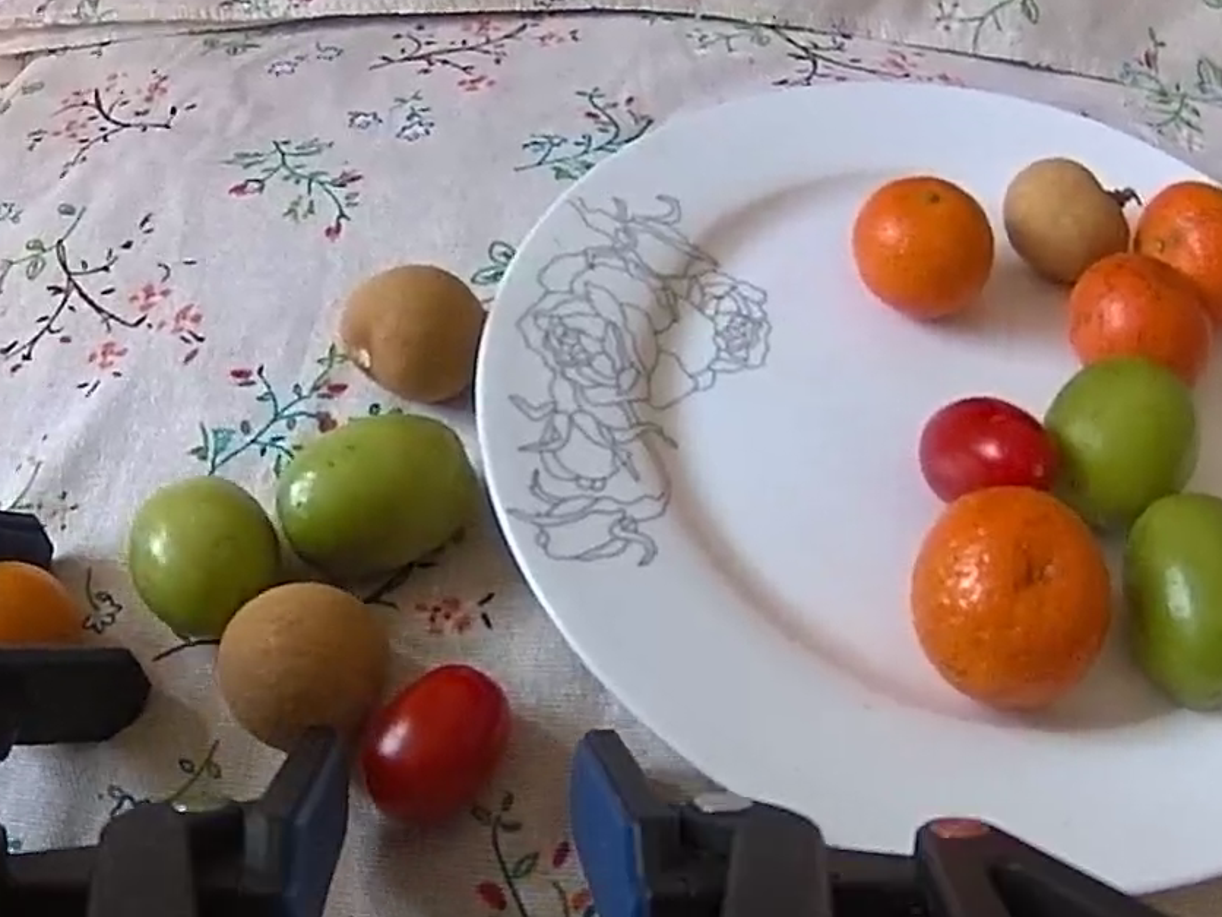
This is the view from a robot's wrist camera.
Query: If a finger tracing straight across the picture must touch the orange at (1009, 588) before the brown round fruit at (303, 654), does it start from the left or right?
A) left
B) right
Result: B)
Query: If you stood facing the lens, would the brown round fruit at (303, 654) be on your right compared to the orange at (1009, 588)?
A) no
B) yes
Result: B)
